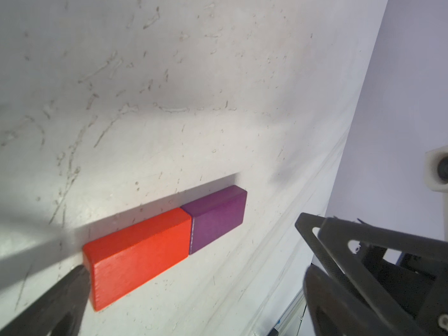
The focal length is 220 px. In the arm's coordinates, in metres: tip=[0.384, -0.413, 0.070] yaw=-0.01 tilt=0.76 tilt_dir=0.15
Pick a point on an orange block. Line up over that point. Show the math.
Orange block: at (126, 257)
Where the gripper would land: (156, 238)
Error right in the picture ≈ -0.018 m
Error up in the picture ≈ -0.001 m
Picture right, in the arm's axes = (cos(yaw), sin(yaw)) = (cos(-0.01), sin(-0.01)) = (1.000, -0.010)
Picture up, in the arm's axes = (-sin(yaw), cos(yaw)) = (0.010, 1.000)
Move = error right × picture right + error up × picture up = -0.018 × (1.000, -0.010) + (-0.001) × (0.010, 1.000) = (-0.018, -0.001) m
New position = tip + move = (0.384, -0.413) + (-0.018, -0.001) = (0.366, -0.414) m
Length of the move = √((-0.018)² + (-0.001)²) = 0.018 m
Lined up before moving (within 0.02 m)? 0.018 < 0.02, so yes
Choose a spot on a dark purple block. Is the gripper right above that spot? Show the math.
Dark purple block: at (217, 211)
Where the gripper would land: (156, 238)
Error right in the picture ≈ 0.050 m
Error up in the picture ≈ -0.006 m, after correcting for the viewing angle (in raw pixels, the point is above the landing spot)
Picture right, in the arm's axes = (cos(yaw), sin(yaw)) = (cos(-0.01), sin(-0.01)) = (1.000, -0.010)
Picture up, in the arm's axes = (-sin(yaw), cos(yaw)) = (0.010, 1.000)
Move = error right × picture right + error up × picture up = 0.050 × (1.000, -0.010) + (-0.006) × (0.010, 1.000) = (0.050, -0.007) m
New position = tip + move = (0.384, -0.413) + (0.050, -0.007) = (0.434, -0.420) m
Length of the move = √(0.050² + (-0.007)²) = 0.050 m
Lined up (within 0.02 m)? 0.050 ≥ 0.02, so no
